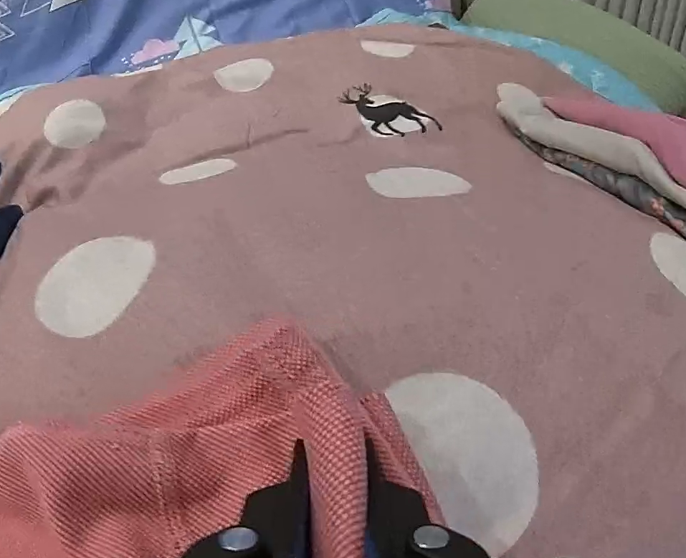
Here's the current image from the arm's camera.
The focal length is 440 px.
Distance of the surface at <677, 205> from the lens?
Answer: About 24.5 centimeters
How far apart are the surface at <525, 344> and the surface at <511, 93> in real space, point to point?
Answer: About 43.7 centimeters
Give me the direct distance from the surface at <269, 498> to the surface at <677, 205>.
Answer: About 31.7 centimeters
